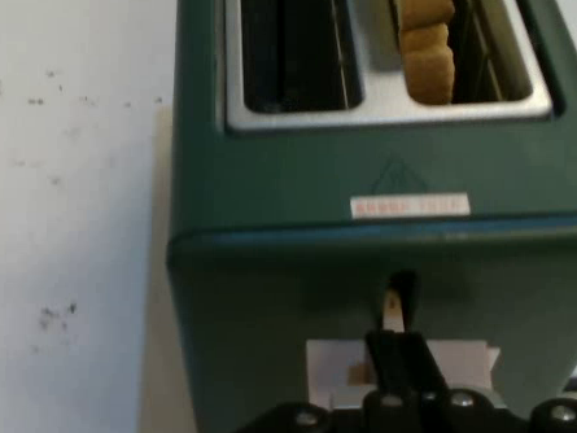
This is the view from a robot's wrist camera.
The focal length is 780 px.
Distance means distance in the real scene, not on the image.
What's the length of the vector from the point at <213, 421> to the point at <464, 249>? 11.4 centimeters
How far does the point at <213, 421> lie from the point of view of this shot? 26.2 centimeters
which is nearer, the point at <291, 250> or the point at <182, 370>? the point at <291, 250>
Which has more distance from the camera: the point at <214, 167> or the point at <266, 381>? the point at <266, 381>
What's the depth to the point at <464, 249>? 19.5 centimeters
